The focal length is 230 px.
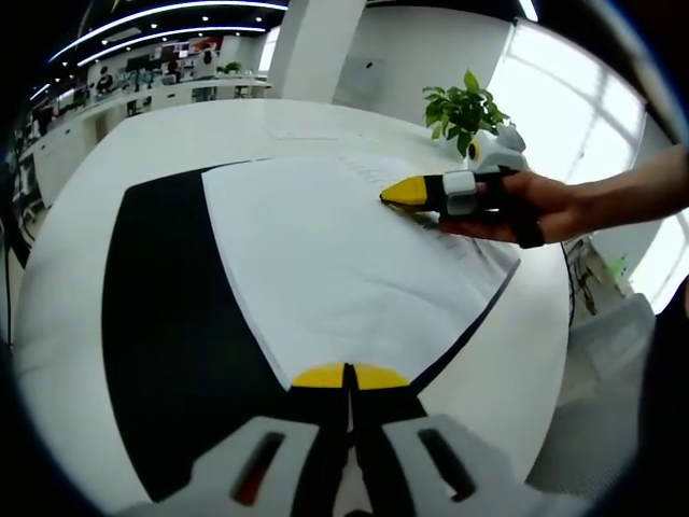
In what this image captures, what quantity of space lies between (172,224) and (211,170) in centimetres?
11.2

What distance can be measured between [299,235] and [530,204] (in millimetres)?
231

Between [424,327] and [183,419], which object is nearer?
[183,419]

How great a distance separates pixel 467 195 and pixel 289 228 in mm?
170

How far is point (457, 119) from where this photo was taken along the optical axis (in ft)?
2.17

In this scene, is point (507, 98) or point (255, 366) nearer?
point (255, 366)

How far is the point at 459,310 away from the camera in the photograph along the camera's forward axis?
0.17 meters

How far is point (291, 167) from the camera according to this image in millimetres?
277

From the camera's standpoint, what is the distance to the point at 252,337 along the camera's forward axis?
0.397ft

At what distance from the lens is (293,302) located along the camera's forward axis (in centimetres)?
14.4

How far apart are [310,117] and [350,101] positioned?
3005 millimetres

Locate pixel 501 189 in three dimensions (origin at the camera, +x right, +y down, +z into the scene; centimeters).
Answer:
(15.2, -6.9, 17.9)

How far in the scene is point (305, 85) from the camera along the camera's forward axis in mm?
2133

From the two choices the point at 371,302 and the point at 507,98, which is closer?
the point at 371,302

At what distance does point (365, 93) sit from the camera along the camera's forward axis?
260.3cm

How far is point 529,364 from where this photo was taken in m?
0.16

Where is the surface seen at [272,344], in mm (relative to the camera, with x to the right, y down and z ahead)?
(-43, 49, 120)

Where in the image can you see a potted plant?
(462, 108)
